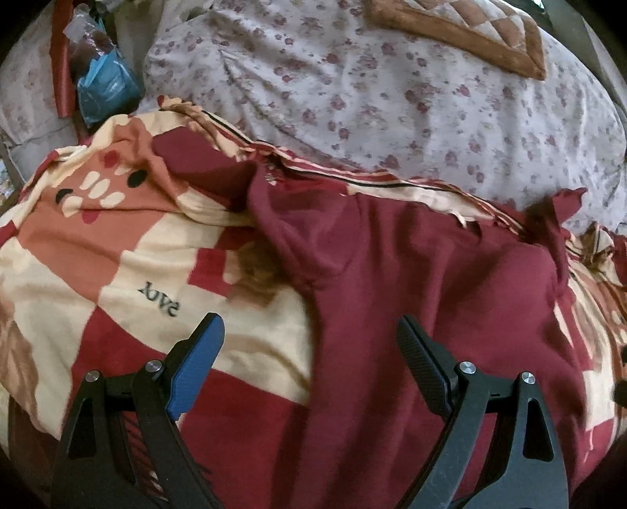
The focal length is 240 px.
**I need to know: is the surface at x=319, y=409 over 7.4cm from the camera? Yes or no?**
yes

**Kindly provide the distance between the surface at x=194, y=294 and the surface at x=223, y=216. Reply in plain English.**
approx 11.8cm

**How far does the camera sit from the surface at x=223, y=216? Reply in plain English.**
Around 30.3cm.

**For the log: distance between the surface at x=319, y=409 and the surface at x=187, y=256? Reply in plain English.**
Close to 20.3cm.

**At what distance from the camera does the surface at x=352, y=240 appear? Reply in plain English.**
Its depth is about 26.5cm.

